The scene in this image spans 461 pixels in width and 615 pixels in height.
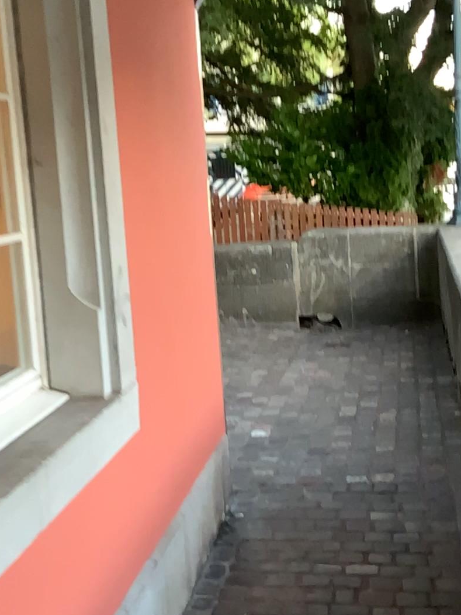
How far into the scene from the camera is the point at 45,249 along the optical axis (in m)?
2.39

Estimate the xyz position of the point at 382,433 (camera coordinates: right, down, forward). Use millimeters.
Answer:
(721, 594, 4497)

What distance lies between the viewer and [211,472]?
374 centimetres

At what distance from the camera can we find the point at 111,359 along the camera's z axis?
243 centimetres

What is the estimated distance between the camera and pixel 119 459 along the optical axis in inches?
99.7

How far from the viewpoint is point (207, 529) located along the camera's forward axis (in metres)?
3.42

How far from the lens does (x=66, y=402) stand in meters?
2.29

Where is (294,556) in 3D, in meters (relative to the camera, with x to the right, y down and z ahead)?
(0.22, 0.83, 3.21)

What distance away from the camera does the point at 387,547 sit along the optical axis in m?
3.23

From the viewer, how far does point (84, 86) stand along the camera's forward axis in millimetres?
2376

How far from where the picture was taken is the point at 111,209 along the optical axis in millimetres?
2415

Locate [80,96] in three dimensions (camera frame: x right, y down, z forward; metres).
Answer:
(-0.39, -0.55, 2.37)
